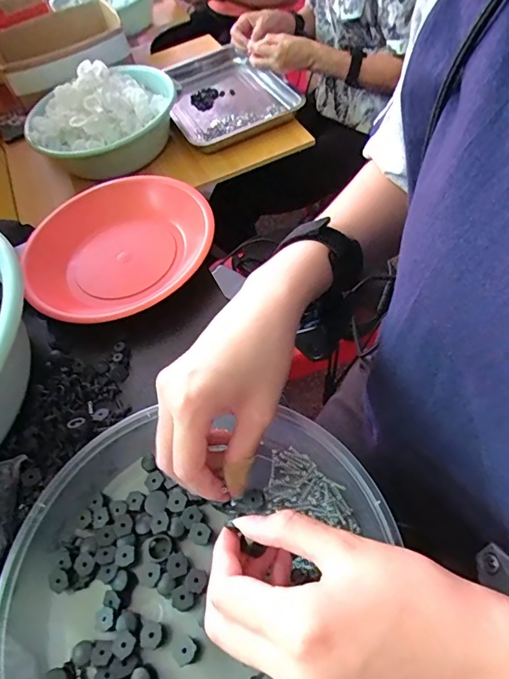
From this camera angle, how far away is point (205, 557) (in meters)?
0.292

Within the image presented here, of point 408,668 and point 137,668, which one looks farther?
point 137,668

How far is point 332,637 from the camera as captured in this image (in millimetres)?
172

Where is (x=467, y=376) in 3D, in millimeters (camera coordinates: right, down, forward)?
(106, 19, 219)

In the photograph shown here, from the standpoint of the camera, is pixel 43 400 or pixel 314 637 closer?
pixel 314 637

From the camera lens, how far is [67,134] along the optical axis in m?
0.897

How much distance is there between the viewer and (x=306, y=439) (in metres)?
0.301

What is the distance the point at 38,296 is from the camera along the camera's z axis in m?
0.408

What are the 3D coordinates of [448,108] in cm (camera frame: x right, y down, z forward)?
(9.6, -11.4, 21.6)

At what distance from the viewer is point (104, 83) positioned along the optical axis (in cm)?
89.2

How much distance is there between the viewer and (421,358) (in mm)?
248

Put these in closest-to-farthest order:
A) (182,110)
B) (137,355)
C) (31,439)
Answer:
1. (31,439)
2. (137,355)
3. (182,110)

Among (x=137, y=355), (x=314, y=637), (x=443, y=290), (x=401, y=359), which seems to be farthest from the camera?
(x=137, y=355)

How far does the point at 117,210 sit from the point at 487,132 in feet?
1.336

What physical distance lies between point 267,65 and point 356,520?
0.967 m

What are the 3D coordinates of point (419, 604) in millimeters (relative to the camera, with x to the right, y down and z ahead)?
(68, 110, 183)

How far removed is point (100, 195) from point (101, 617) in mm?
408

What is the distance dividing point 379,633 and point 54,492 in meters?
0.220

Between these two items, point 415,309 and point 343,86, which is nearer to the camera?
point 415,309

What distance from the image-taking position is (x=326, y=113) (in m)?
1.115

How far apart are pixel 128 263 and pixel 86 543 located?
272mm

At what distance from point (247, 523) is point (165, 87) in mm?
979

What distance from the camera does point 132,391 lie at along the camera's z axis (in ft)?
1.214
